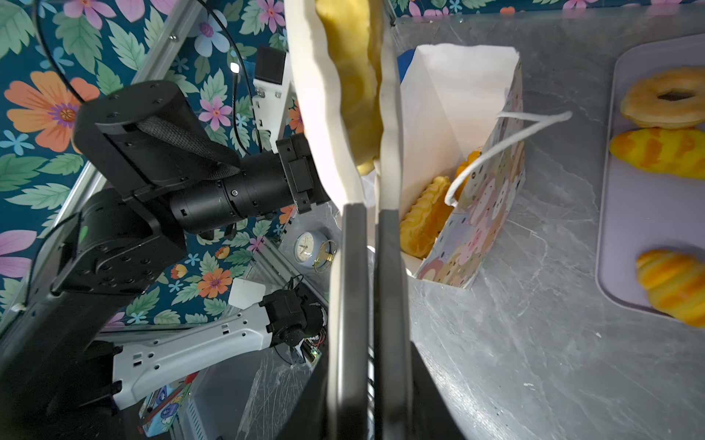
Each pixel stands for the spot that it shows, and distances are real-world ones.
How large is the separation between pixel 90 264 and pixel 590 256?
56.0 centimetres

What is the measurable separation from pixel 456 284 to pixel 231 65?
59.9cm

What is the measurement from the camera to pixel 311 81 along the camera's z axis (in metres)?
0.09

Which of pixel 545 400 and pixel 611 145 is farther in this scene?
pixel 611 145

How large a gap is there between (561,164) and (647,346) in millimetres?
256

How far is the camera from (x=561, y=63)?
0.46 meters

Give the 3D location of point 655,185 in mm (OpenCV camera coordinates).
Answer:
(398, -35, 343)

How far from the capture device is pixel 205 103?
53.2cm

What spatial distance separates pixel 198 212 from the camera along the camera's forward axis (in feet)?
0.71

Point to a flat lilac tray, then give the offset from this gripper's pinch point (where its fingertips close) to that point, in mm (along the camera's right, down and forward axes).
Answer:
[625,228], offset (360, -28, 251)

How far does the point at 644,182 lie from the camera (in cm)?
34.9

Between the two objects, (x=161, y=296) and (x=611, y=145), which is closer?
(x=611, y=145)

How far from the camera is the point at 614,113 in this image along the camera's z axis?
1.286 ft

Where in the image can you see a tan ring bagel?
[667,99]

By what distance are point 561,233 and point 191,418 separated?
39.16 inches

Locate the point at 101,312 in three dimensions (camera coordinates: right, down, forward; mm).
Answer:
(-231, 81, 213)

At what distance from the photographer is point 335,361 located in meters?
0.06

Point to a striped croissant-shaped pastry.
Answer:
(675, 283)

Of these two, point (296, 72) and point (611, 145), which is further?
point (611, 145)

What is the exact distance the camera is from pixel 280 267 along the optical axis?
68.4 centimetres
